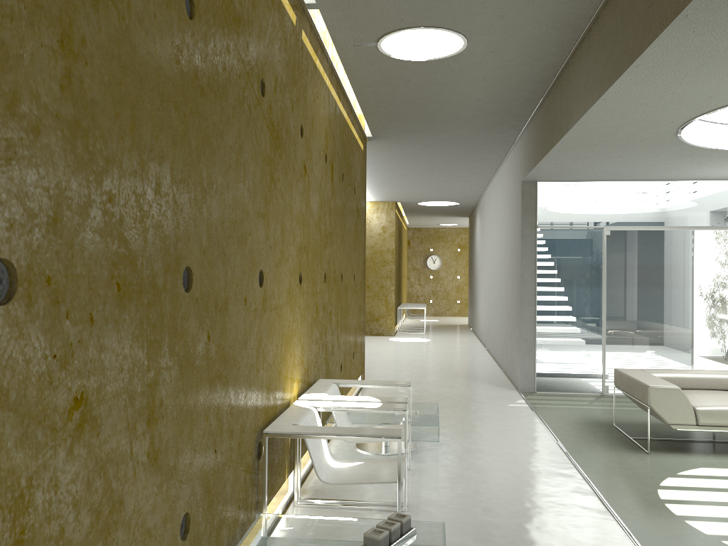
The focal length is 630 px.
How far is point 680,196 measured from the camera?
787 centimetres

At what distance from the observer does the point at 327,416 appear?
5.45m

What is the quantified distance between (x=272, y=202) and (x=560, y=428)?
4.05 metres

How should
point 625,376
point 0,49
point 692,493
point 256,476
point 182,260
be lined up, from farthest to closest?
point 625,376
point 692,493
point 256,476
point 182,260
point 0,49

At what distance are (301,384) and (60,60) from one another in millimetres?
3115

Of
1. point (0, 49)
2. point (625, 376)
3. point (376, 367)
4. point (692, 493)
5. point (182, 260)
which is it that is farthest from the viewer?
point (376, 367)

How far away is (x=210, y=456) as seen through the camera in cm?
255

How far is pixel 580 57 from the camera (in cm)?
491

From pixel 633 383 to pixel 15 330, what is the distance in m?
5.39

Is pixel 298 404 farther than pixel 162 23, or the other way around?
pixel 298 404

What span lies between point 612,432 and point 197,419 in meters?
4.77

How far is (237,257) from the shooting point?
2880mm

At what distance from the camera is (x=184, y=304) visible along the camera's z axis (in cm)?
227

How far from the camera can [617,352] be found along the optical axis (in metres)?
7.91

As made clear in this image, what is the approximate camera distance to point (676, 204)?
7880 millimetres

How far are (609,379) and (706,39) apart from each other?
17.9 feet

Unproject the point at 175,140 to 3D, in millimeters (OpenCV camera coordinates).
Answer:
(-652, -458, 2177)

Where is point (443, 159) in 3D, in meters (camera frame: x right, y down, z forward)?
(1.25, -1.77, 9.87)

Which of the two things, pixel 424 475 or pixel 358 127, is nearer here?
pixel 424 475

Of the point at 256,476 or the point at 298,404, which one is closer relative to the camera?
the point at 256,476

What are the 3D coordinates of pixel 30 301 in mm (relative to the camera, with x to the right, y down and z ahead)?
(-739, 62, 1399)

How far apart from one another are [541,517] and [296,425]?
5.47 feet

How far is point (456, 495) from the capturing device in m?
4.22
